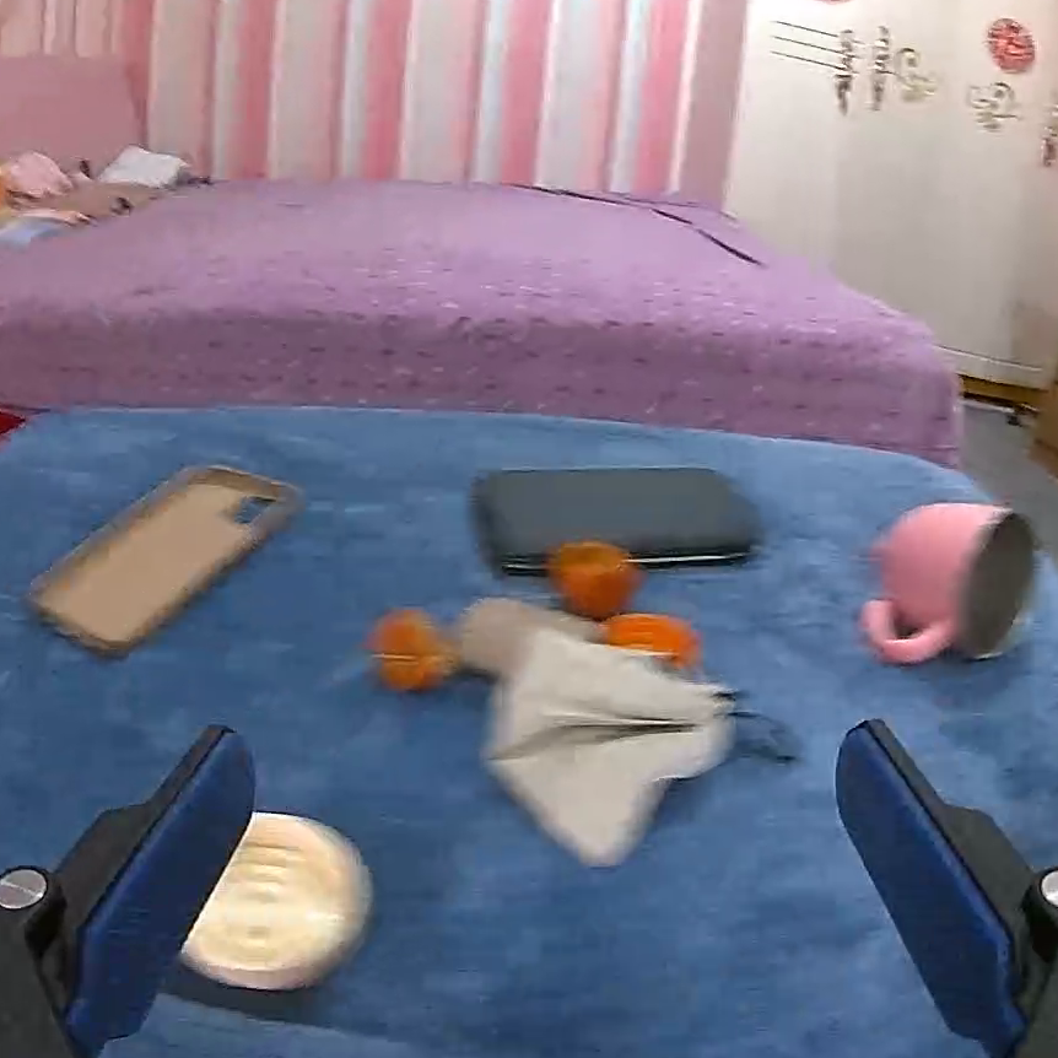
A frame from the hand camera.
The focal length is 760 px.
<question>Starting above the cream round lid, does the gripper need to move left in the image to reach the beige cloth mask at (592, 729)?</question>
<answer>no</answer>
<question>If a person looks straight into the lens, is the beige cloth mask on their right side relative to the cream round lid?</question>
<answer>no</answer>
<question>If a loop walks image rows from top to bottom, which of the beige cloth mask or the cream round lid does it hit last?</question>
<answer>the cream round lid</answer>
